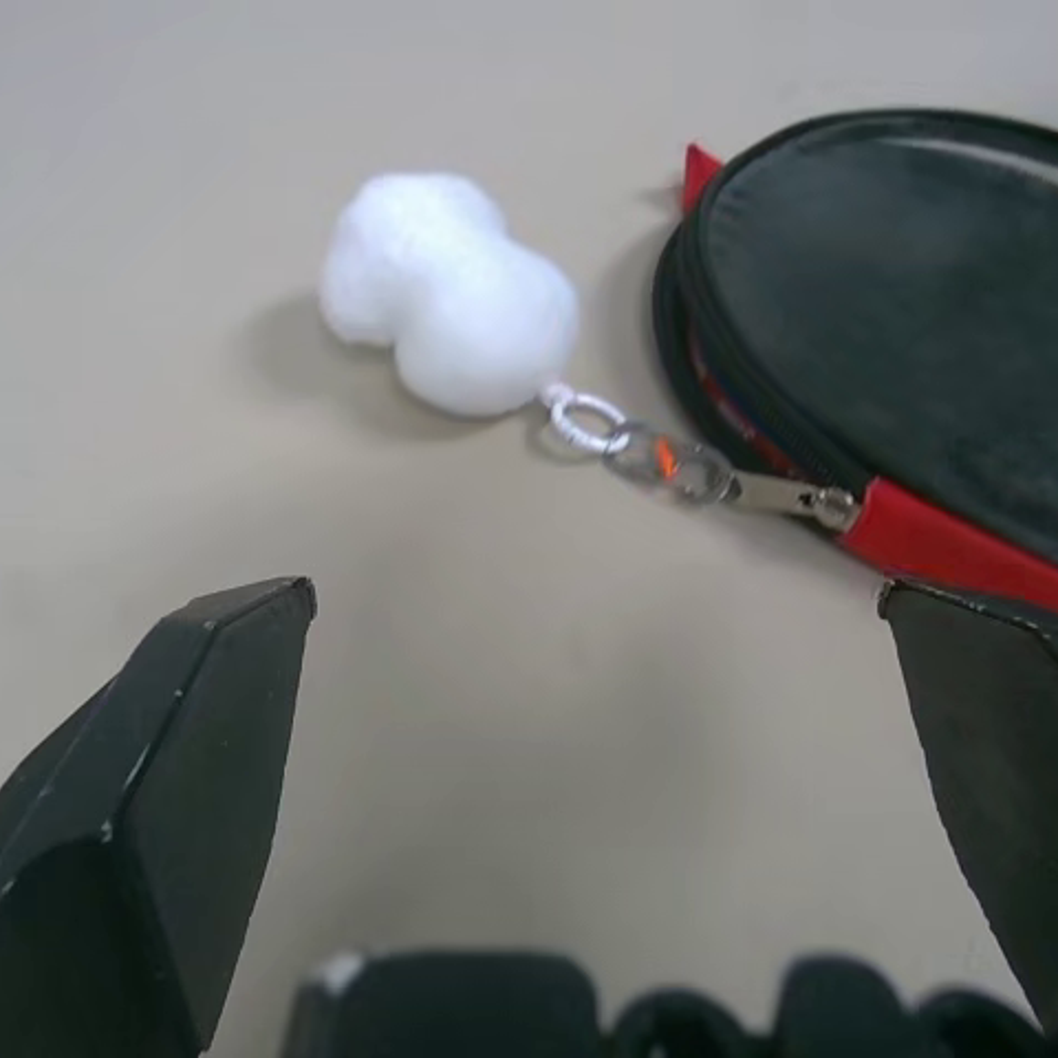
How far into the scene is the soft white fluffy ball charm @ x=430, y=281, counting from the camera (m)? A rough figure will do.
I'd estimate 0.17m.

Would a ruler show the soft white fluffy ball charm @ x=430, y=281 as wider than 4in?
no

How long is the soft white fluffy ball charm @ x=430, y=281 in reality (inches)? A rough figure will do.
Maybe 2in.

